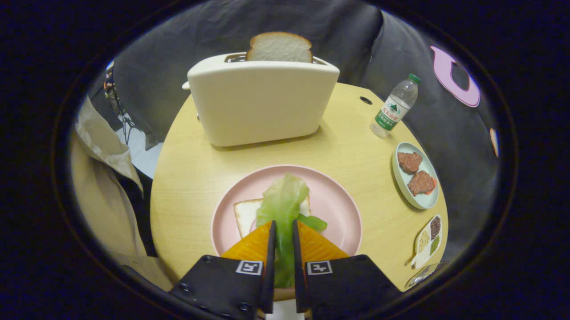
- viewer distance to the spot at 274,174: 21.1 cm
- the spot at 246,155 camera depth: 25.1 cm
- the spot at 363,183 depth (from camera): 25.3 cm
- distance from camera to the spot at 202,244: 16.0 cm
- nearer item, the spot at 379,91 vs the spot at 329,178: the spot at 329,178
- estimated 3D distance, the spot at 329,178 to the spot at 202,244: 22.6 cm
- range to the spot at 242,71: 12.2 cm
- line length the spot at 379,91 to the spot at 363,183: 62.3 cm
